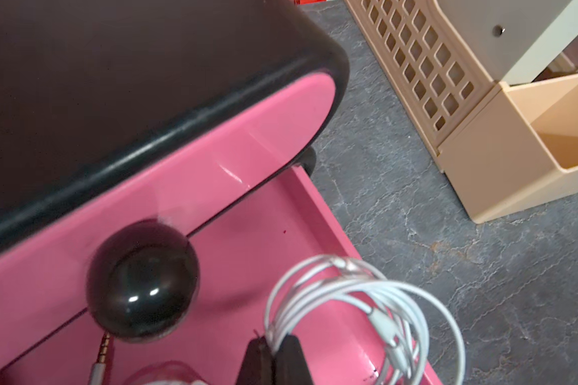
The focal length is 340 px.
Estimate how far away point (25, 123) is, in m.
0.081
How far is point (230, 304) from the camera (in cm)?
17.2
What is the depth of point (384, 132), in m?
0.330
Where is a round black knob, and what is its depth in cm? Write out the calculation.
Pixel: (144, 273)
Edge pixels: (93, 257), (189, 305)
Span in pixels = sqrt((189 - 93)**2 + (305 - 257)**2) = 107 px
Actual span ~ 2.8 cm
Distance = focal length * actual span / span in pixels = 340 * 2.8 / 107 = 8.9 cm
